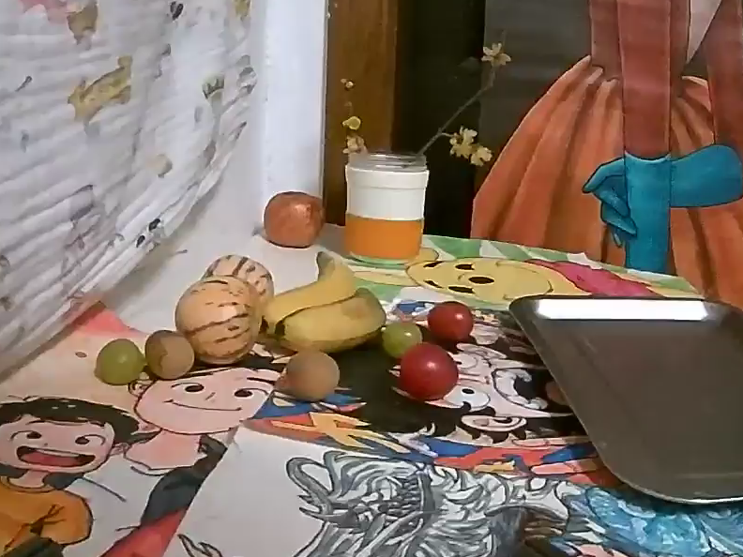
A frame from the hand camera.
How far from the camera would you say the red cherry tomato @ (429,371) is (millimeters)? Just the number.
369

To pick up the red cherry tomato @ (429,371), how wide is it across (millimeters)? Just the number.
32

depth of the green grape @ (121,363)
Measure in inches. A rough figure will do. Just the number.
15

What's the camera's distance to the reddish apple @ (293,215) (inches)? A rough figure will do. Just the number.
28

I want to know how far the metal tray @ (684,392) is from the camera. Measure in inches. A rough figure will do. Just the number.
15

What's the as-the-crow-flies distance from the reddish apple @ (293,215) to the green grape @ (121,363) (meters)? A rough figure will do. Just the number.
0.39

